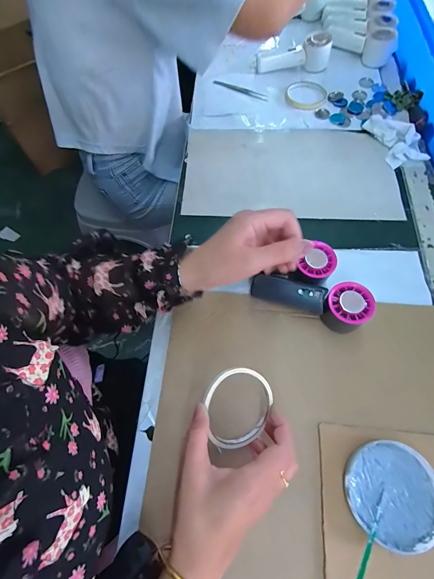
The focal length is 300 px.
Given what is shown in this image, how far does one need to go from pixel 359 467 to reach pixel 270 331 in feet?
0.618

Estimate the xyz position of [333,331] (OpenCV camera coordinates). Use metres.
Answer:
(0.164, 0.059, 0.413)

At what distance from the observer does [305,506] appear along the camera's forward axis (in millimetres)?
341

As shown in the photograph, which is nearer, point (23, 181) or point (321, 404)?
point (321, 404)

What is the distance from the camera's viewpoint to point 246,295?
43.6 cm

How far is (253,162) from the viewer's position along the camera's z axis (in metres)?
0.564

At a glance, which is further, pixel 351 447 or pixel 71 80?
pixel 71 80

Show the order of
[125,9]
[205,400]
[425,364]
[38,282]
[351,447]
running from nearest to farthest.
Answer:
1. [38,282]
2. [205,400]
3. [351,447]
4. [425,364]
5. [125,9]

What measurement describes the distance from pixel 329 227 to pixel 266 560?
460 mm

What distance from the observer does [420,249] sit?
0.468m

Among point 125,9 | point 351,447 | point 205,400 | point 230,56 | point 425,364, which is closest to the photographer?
point 205,400

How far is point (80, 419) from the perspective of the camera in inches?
9.22

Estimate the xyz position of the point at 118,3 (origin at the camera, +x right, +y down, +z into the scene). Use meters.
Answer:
(-0.138, -0.401, 0.421)

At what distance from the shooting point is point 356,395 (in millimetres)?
376

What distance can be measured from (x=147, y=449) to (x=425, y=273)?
467 mm

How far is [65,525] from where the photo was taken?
0.203m

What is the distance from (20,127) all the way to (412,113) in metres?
1.460

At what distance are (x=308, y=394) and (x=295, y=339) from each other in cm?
7.3

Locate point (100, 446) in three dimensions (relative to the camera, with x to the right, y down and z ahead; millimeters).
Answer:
(-100, 135, 253)

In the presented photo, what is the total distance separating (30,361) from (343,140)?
629mm

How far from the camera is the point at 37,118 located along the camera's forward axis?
1.230m

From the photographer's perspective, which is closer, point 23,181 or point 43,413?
point 43,413

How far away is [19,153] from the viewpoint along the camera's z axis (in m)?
1.435
